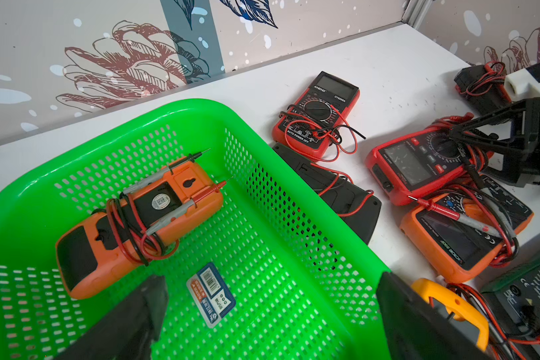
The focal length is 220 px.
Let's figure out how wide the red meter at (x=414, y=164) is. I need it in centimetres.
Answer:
8.2 centimetres, roughly.
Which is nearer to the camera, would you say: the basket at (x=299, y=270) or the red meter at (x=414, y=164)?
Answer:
It's the basket.
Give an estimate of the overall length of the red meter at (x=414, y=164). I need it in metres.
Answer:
0.123 metres end to end.
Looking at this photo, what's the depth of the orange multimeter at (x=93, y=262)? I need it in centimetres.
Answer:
Looks like 22.3 centimetres.
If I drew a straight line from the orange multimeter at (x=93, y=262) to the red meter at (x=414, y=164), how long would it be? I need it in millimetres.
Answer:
roughly 394 millimetres
